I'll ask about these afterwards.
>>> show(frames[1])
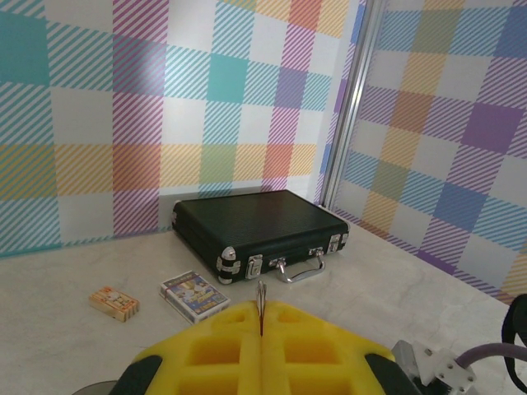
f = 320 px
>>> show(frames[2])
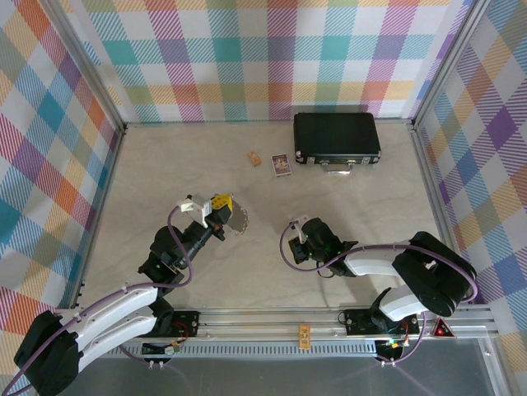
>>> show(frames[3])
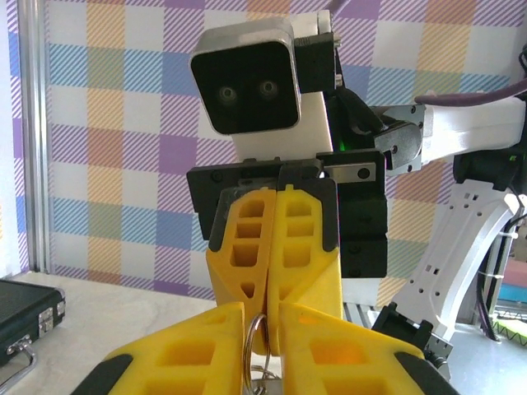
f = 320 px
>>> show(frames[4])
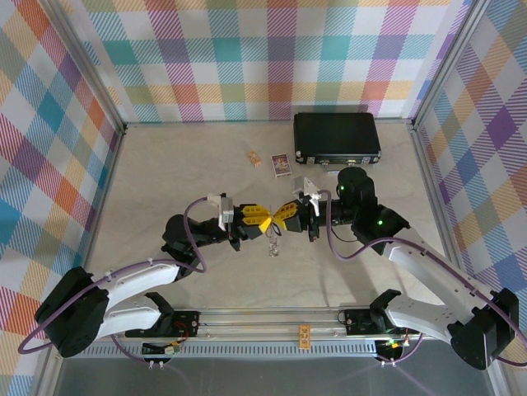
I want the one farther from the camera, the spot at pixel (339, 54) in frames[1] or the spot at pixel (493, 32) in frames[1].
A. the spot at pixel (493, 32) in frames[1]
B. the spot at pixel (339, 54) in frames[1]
B. the spot at pixel (339, 54) in frames[1]
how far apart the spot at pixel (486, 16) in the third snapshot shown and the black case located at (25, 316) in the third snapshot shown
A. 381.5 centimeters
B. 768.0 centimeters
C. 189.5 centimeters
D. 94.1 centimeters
D. 94.1 centimeters
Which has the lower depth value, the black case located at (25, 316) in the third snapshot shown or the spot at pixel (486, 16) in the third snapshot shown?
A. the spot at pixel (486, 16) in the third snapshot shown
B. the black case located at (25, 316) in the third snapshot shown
B. the black case located at (25, 316) in the third snapshot shown
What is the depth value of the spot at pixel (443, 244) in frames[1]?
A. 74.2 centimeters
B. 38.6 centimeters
A. 74.2 centimeters
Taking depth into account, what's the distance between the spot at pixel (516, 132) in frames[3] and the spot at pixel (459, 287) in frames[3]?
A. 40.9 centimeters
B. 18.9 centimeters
B. 18.9 centimeters
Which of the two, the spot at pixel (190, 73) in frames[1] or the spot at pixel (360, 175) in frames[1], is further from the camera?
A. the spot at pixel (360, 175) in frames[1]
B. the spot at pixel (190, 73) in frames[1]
A. the spot at pixel (360, 175) in frames[1]
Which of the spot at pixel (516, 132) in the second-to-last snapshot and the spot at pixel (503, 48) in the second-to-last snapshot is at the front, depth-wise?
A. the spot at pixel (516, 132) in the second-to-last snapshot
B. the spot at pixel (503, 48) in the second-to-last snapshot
A. the spot at pixel (516, 132) in the second-to-last snapshot
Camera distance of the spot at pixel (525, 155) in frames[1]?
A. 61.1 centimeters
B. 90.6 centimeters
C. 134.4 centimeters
A. 61.1 centimeters
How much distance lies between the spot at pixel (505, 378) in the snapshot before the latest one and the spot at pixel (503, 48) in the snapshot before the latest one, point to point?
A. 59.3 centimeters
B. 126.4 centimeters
A. 59.3 centimeters
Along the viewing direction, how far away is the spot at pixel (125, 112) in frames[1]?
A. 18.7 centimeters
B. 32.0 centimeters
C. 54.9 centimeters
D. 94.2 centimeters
C. 54.9 centimeters
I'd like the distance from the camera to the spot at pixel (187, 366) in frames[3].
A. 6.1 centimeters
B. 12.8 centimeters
A. 6.1 centimeters
